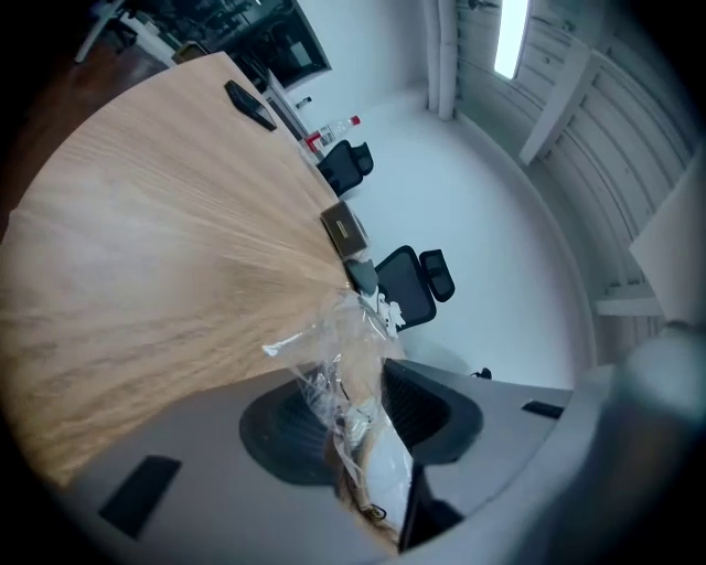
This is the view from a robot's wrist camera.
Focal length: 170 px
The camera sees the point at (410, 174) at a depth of 157.3 centimetres.
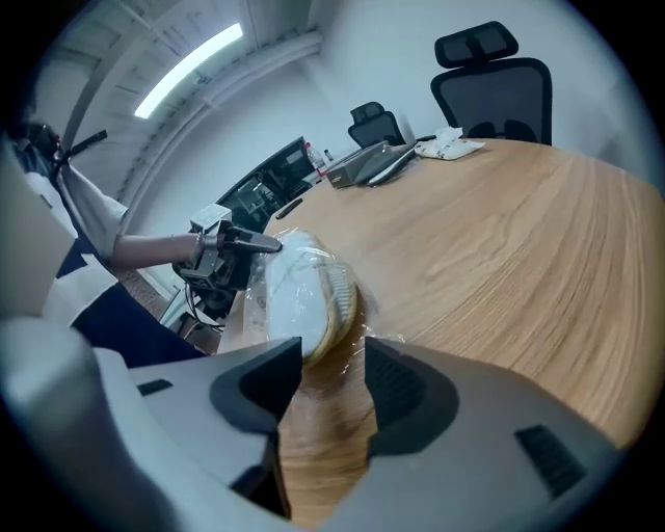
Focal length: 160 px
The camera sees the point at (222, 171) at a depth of 212.9 centimetres.
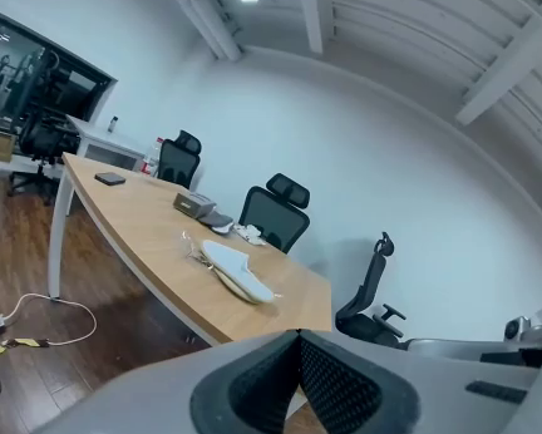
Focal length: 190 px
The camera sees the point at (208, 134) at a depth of 227.1 centimetres.
